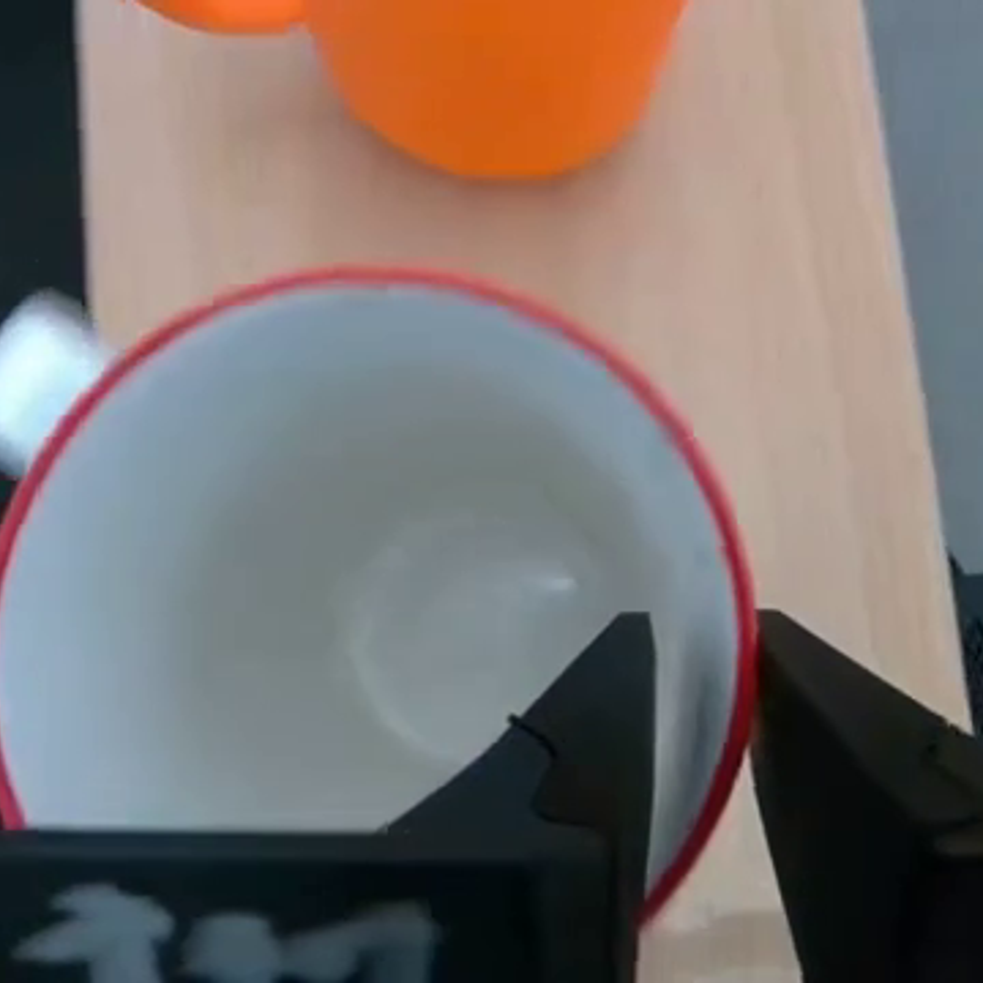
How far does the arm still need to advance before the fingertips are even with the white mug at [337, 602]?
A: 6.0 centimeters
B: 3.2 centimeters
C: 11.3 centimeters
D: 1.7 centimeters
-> B: 3.2 centimeters
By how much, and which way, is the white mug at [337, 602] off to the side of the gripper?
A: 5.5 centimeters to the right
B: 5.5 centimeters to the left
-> B: 5.5 centimeters to the left
